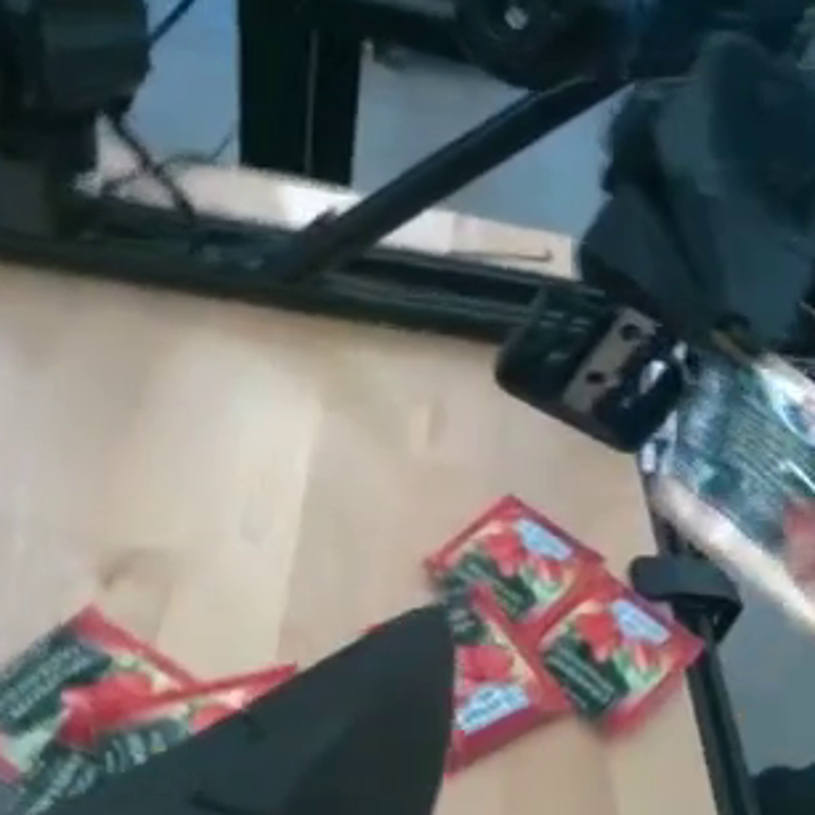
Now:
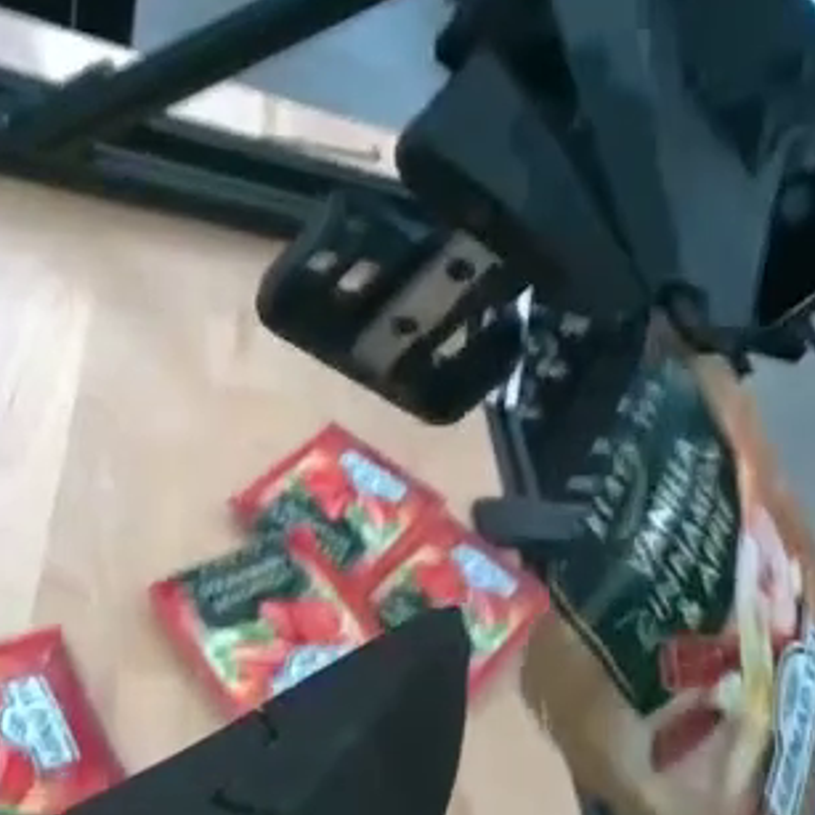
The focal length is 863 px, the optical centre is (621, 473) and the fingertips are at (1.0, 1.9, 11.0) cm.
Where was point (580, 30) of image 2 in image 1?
[676, 164]
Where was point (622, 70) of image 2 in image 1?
[699, 185]
